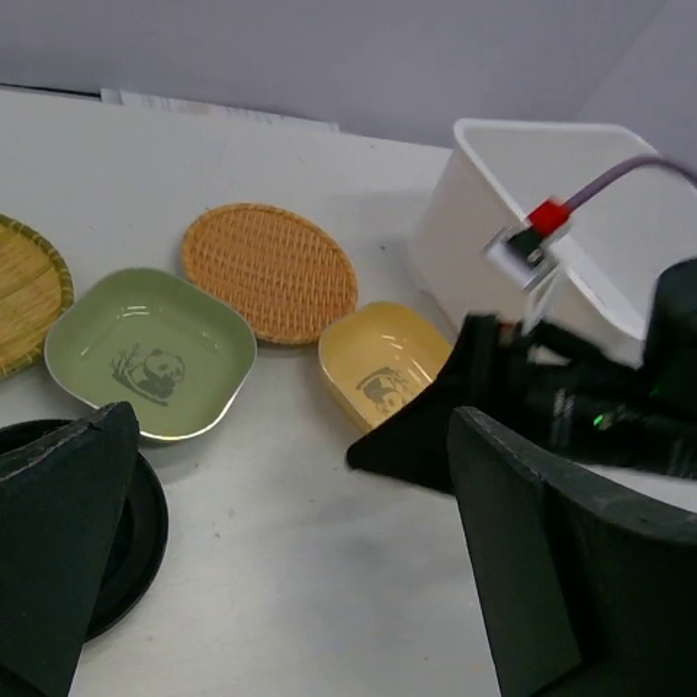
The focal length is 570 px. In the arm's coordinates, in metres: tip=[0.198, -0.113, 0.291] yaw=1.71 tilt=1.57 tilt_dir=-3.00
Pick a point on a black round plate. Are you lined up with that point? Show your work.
Black round plate: at (134, 524)
Going straight down, the gripper lands at: (137, 646)
Offset right in the image ≈ -0.018 m
Offset up in the image ≈ 0.070 m
Image right, in the arm's axes = (cos(yaw), sin(yaw)) = (cos(1.71), sin(1.71)) = (-0.139, 0.990)
Image up, in the arm's axes = (-sin(yaw), cos(yaw)) = (-0.990, -0.139)
Move = offset right * image right + offset up * image up = -0.018 * (-0.139, 0.990) + 0.070 * (-0.990, -0.139) = (-0.067, -0.028) m
Target = tip + move = (0.198, -0.113) + (-0.067, -0.028) = (0.131, -0.141) m
Distance to move = sqrt((-0.067)^2 + (-0.028)^2) = 0.073 m
Lined up (within 0.02 m)? 0.073 >= 0.02, so no
